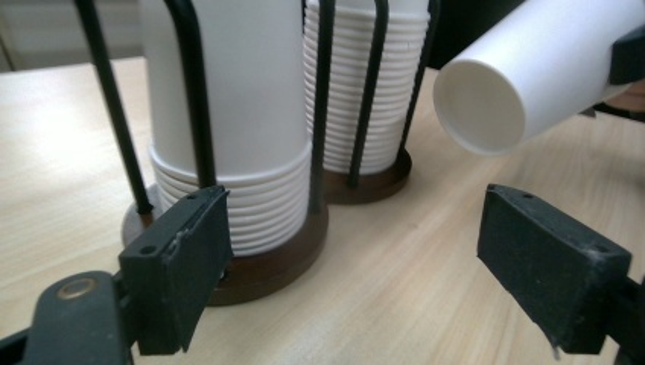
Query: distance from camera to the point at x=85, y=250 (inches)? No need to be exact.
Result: Looks like 6 inches.
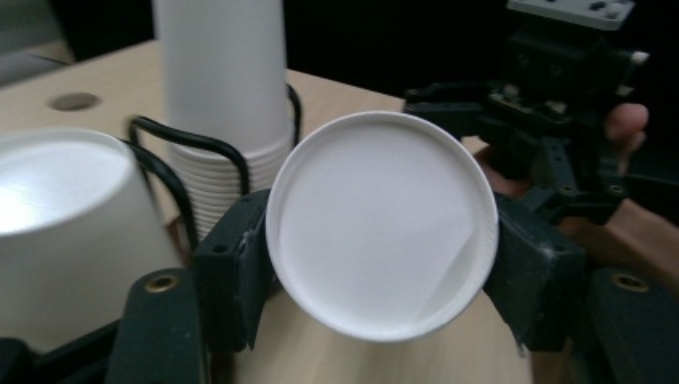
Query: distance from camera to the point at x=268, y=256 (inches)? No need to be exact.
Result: Looks like 4 inches.
